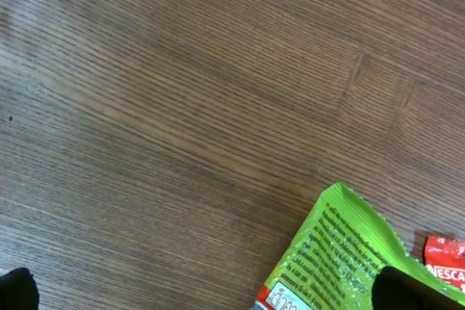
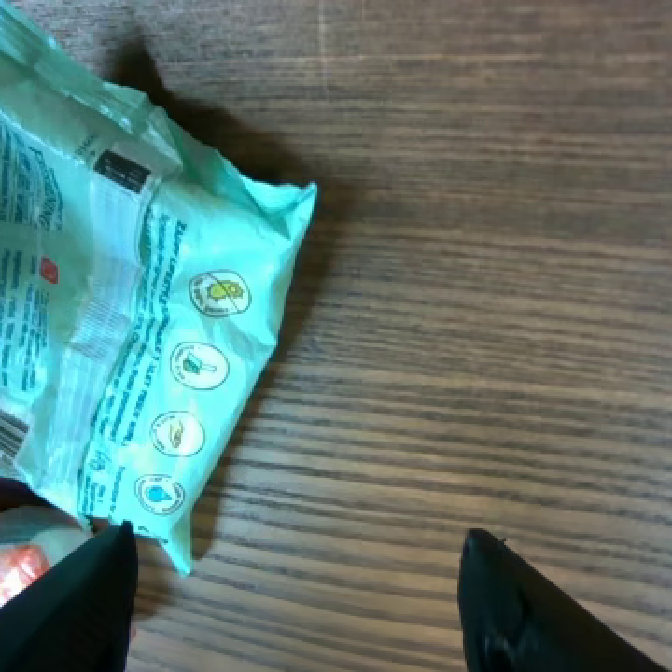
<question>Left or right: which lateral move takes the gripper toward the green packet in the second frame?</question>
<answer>left</answer>
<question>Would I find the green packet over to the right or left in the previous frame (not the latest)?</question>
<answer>right</answer>
